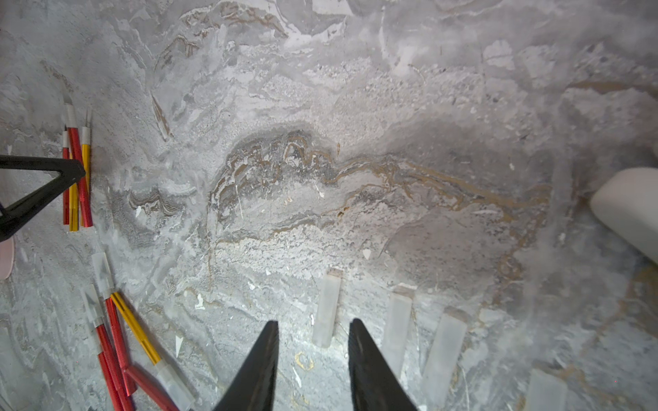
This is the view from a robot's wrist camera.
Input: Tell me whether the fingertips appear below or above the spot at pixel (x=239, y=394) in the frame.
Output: above
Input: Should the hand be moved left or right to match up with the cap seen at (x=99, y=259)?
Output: left
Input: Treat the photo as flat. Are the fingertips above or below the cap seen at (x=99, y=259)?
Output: below
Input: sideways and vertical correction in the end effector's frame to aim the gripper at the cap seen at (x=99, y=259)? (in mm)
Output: left 248, down 83
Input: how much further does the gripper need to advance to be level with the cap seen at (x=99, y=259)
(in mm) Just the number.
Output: 142
